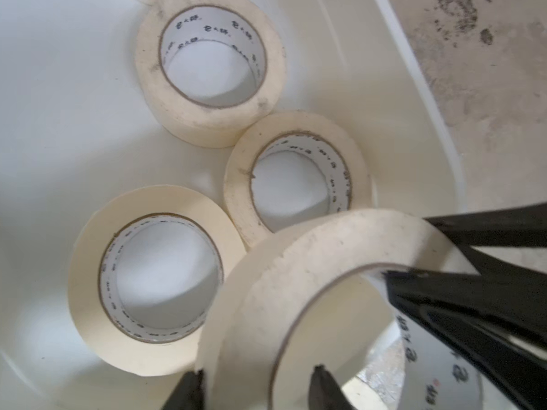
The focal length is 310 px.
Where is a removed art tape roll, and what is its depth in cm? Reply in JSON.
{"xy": [201, 12], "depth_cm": 24.1}
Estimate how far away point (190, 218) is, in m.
0.211
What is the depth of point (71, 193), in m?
0.232
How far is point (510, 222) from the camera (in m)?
0.097
